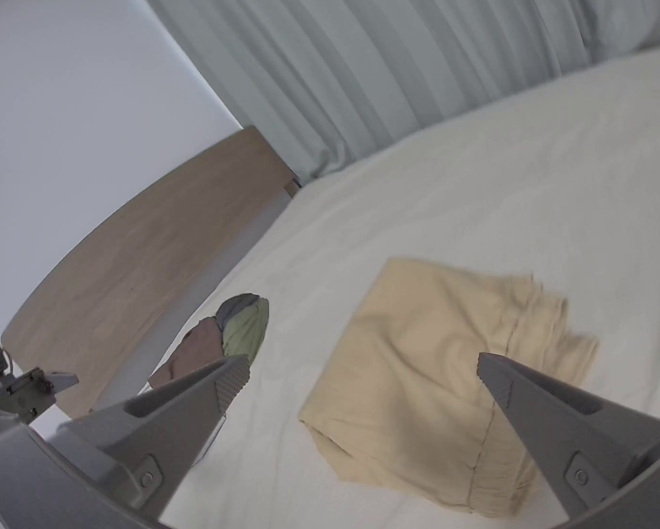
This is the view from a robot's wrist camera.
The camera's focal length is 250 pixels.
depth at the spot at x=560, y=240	8.4 inches.
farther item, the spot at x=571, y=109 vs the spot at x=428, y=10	The spot at x=428, y=10.
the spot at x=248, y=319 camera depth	20.5 inches.
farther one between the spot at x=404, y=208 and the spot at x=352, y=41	The spot at x=352, y=41.
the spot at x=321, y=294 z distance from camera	18.7 inches.
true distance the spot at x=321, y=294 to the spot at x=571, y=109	28.4 inches.
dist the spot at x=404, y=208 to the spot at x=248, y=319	16.2 inches.
